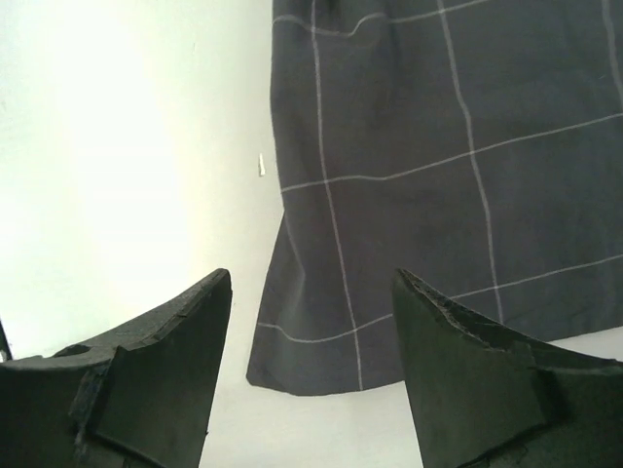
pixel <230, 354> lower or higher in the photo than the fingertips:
Lower
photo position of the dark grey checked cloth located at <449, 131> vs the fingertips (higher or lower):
Higher
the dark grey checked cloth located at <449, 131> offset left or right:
Right by 8.4 cm
